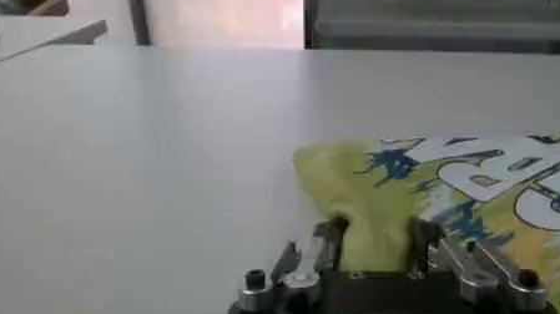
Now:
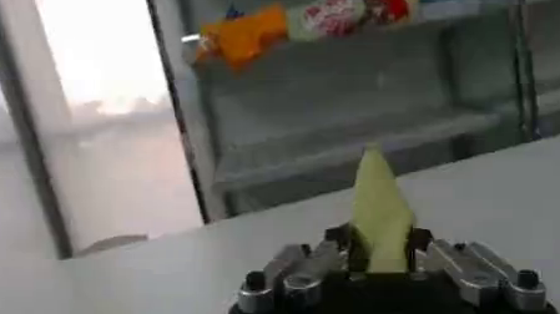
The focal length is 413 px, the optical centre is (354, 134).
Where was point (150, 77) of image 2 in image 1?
out of view
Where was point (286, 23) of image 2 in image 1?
out of view
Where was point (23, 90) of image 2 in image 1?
out of view
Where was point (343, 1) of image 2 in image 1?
out of view
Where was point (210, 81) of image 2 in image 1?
out of view
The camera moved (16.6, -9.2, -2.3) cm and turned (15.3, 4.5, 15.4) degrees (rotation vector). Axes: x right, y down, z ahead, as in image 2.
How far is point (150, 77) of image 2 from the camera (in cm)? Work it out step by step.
Same point in image 1: out of view, so can't triangulate
Estimated depth ≈ 158.7 cm
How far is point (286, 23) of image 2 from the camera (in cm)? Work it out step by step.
Same point in image 1: out of view, so can't triangulate
Estimated depth ≈ 111.7 cm
